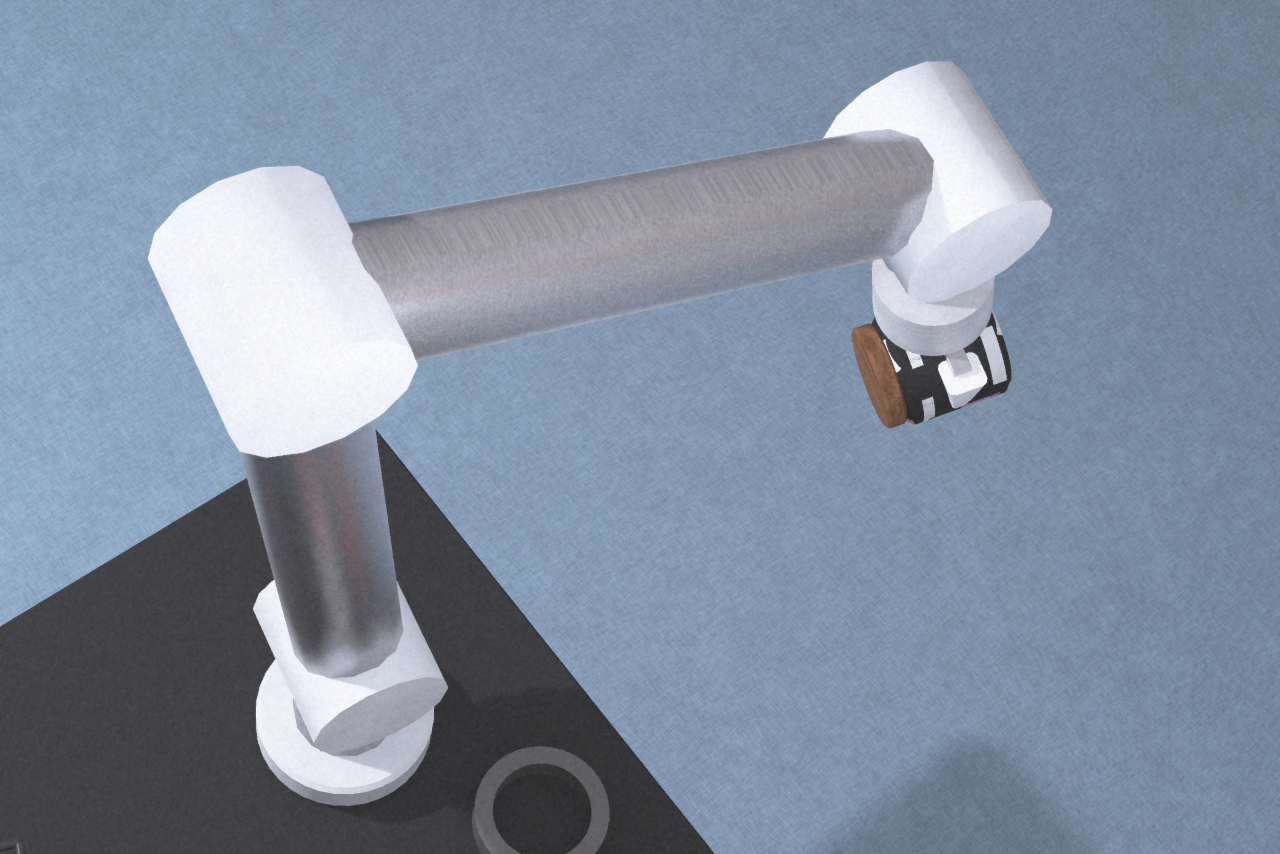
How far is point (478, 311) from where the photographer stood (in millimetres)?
1230

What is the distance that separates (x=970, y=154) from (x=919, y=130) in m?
0.04

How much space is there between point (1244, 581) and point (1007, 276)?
18.54 inches

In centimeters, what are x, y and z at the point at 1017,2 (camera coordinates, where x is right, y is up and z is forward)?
(50.0, 56.3, 306.2)

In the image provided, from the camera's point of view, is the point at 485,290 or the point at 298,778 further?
the point at 298,778

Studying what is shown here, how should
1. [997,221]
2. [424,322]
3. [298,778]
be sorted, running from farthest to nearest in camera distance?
[298,778]
[997,221]
[424,322]

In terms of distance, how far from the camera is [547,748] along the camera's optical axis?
5.869 ft

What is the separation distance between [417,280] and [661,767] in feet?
4.48

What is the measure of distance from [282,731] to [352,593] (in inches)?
12.66

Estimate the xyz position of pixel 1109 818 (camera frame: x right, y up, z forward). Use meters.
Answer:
(0.515, -0.429, 2.534)

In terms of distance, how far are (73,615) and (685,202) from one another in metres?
0.74

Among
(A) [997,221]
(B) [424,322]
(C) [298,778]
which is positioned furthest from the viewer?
(C) [298,778]

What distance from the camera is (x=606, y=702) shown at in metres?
2.52

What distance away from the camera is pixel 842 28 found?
300.0cm

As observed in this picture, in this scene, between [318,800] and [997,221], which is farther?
[318,800]

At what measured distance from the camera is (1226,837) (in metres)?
2.54

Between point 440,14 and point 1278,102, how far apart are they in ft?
3.62

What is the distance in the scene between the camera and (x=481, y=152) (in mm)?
2830

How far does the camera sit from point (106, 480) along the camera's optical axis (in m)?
2.56

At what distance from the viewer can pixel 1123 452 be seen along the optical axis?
2757mm

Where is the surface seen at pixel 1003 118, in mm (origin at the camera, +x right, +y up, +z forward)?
(467, 396, 2968)

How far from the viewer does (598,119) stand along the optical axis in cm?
287.8
